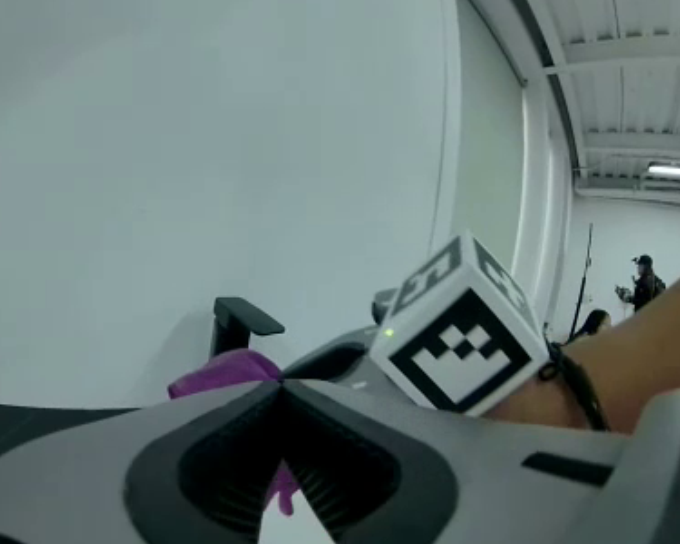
Q: depth of the surface at (350, 44)
A: around 44.3 cm
Q: What distance is the surface at (75, 287) from the camera at?
A: around 22.2 cm
Q: Please report how much more distance separates the camera from the surface at (457, 216) than from the surface at (158, 242).
A: around 98.6 cm
Q: How long would a straight line from the surface at (519, 182) to the surface at (399, 376) be?
A: around 263.0 cm
